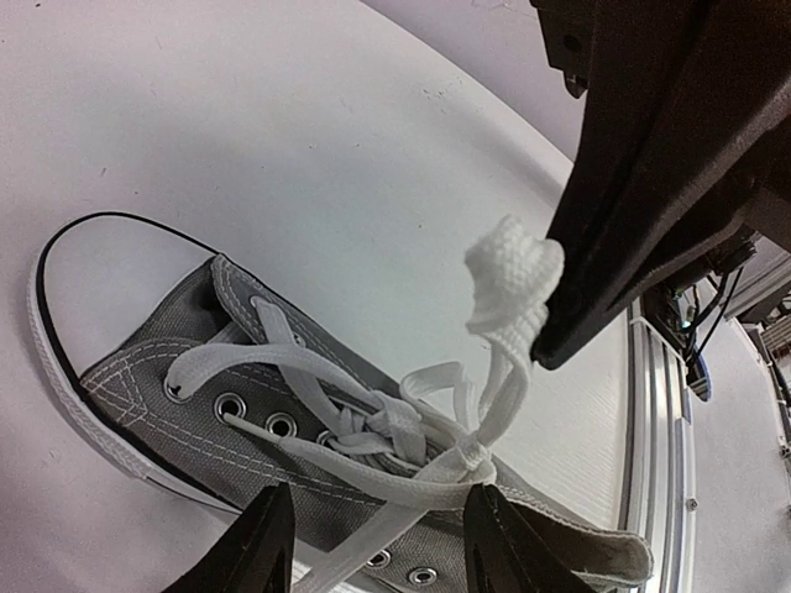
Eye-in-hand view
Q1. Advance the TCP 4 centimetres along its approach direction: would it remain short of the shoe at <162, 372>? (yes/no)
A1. no

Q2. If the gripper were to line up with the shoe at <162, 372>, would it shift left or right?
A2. It's left for the shoe at <162, 372>.

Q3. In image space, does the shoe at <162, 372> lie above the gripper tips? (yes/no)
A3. Yes.

